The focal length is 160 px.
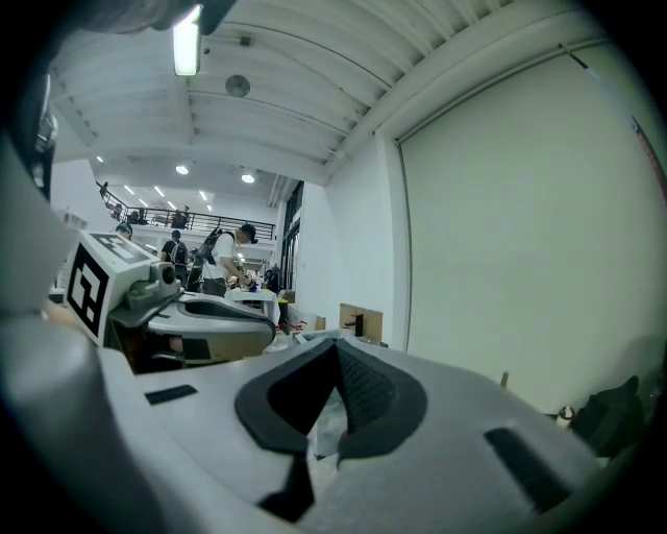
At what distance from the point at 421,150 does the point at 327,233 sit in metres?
1.450

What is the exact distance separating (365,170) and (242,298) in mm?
2090

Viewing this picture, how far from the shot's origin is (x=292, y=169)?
1948mm

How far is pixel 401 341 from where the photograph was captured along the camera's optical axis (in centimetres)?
101.4

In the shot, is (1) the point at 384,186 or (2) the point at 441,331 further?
(1) the point at 384,186

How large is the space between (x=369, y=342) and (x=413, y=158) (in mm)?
1567

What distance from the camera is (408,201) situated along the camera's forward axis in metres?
1.197

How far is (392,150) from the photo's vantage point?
1.275 metres

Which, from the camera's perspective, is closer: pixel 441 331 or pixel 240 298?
pixel 441 331

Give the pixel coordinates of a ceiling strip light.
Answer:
(189, 47)

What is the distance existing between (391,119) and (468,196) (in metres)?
1.036

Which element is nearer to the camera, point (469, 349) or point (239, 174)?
point (469, 349)

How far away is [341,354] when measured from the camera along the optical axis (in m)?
0.094

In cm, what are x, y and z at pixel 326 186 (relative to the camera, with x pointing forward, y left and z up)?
(233.7, 13.2, 117.0)

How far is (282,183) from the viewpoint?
18.616 ft

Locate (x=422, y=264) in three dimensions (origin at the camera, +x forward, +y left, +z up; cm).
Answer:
(103.7, -63.0, -3.2)

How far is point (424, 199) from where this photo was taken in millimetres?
1062

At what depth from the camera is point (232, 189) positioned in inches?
224.27
